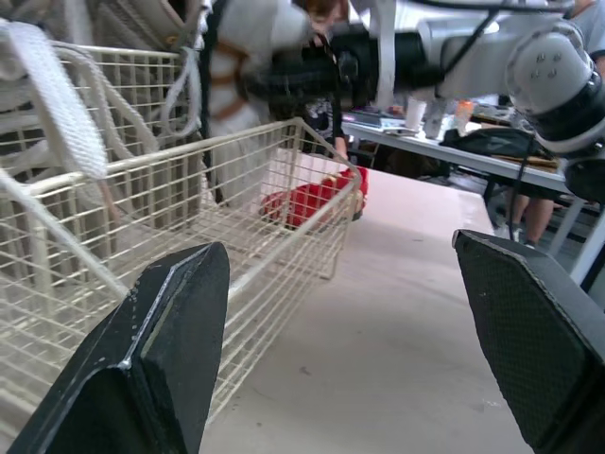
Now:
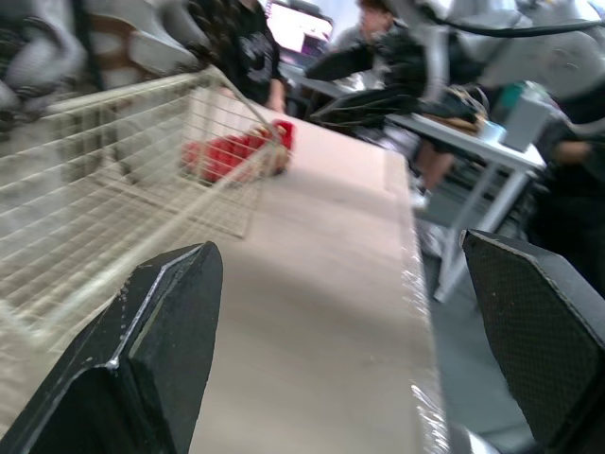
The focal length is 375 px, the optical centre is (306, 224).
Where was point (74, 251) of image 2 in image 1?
hidden
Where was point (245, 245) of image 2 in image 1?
[331, 286]
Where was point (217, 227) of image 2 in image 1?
[304, 270]
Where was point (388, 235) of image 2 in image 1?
hidden
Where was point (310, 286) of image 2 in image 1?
[402, 323]
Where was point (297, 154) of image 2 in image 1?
[372, 199]
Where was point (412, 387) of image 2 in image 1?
hidden
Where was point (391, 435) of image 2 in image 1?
out of view
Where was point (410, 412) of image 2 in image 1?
out of view
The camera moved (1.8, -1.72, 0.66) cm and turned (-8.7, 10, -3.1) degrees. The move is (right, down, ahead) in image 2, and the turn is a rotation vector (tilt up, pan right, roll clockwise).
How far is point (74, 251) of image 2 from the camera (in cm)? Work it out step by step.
In image 1: hidden, so can't triangulate
Depth by eye ≈ 28.0 cm
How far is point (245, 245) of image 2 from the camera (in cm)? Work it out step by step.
In image 1: (331, 286)
Lens distortion: small
With the camera's turn undone = (331, 286) rotated by (8.7, -10, 3.1) degrees = (264, 228)
Disparity in x = 264 − 245 = 19 px
Pixels from centre = 264 − 306 = -42 px
Depth = (focal length × move right − pixels from centre × move ahead) ÷ disparity = (375 × 1.8 − (-42) × 0.66) ÷ 19 = (675 − (-27.72)) ÷ 19 = 702.72 ÷ 19 = 37.0 cm
